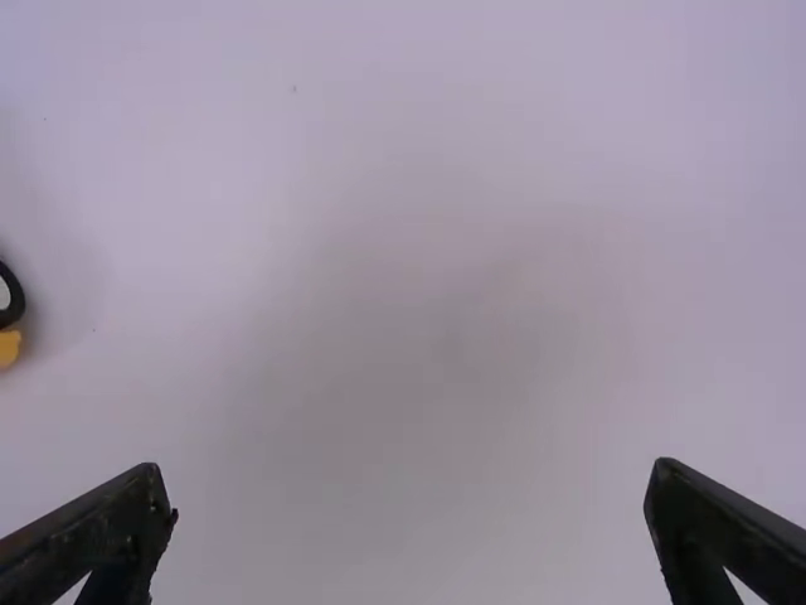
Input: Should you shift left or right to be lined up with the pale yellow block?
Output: left
